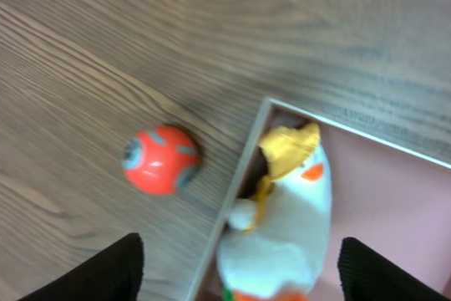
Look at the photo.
Q: If the image were flipped horizontally, which would be further left, the plush duck seen at (272, 247) or the red ball seen at (159, 163)? Format: JSON
A: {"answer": "the plush duck"}
Q: Looking from the bottom of the picture upward, is the plush duck seen at (272, 247) seen later than the red ball seen at (159, 163)? Format: JSON
A: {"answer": "no"}
Q: If this photo were rotated 180 degrees, would the box seen at (418, 207) end up left of centre? Format: JSON
A: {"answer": "yes"}
Q: Going sideways from the right border of the picture to the plush duck seen at (272, 247), would the path cross the red ball seen at (159, 163)'s horizontal position? Format: JSON
A: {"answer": "no"}
